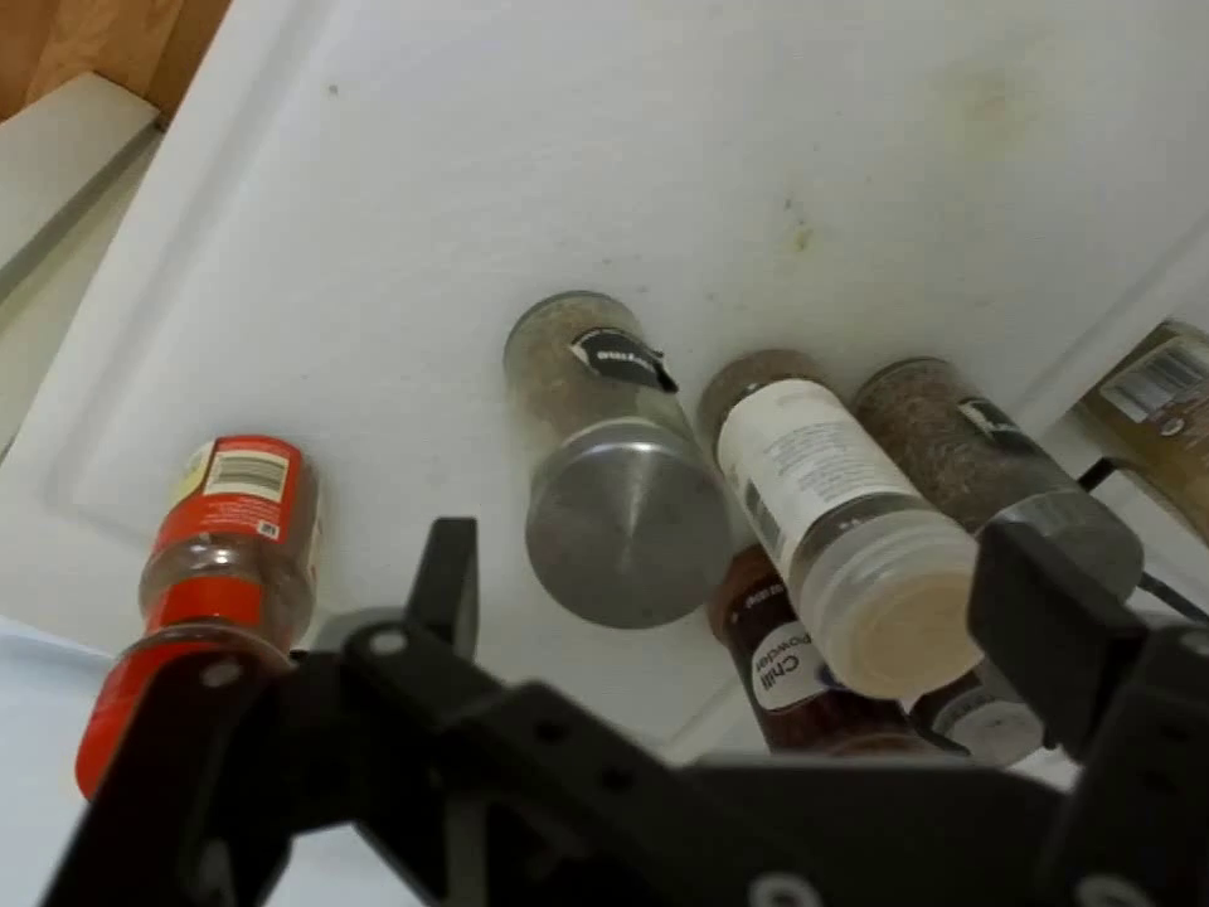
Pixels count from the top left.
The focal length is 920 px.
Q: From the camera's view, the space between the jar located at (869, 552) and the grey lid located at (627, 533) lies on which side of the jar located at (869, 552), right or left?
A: left
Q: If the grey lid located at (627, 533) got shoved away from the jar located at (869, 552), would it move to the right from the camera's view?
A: no
